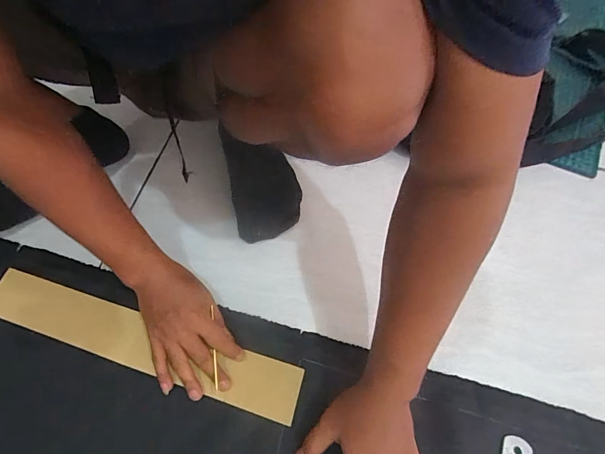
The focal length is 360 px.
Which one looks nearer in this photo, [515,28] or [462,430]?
[515,28]

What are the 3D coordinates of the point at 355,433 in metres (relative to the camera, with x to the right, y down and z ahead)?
(0.050, 0.203, 0.366)

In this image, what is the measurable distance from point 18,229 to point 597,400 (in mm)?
789

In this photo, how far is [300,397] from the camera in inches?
17.13

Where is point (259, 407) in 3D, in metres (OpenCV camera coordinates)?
(-0.053, 0.213, 0.426)

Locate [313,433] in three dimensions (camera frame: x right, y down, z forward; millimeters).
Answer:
(10, 224, 398)

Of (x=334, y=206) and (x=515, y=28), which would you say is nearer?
(x=515, y=28)

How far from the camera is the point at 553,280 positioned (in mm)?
562

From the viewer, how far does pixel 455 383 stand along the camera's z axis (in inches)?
18.27

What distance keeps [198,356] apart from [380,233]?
0.287 m

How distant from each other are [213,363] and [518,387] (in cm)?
36.9

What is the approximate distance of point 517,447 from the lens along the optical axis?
1.441ft

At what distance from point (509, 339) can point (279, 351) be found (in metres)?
0.297

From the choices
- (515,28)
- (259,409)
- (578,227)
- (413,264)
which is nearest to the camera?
(515,28)

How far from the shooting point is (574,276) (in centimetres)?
56.9

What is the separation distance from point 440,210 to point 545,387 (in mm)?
331

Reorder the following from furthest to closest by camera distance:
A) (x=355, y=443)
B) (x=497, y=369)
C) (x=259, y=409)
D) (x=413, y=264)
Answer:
1. (x=497, y=369)
2. (x=259, y=409)
3. (x=355, y=443)
4. (x=413, y=264)

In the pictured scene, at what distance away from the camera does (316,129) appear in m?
0.233

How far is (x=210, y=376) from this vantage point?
420 millimetres

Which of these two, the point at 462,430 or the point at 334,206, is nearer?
the point at 462,430

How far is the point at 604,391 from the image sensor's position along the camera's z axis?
1.570 ft

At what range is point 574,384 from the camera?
48.1 cm
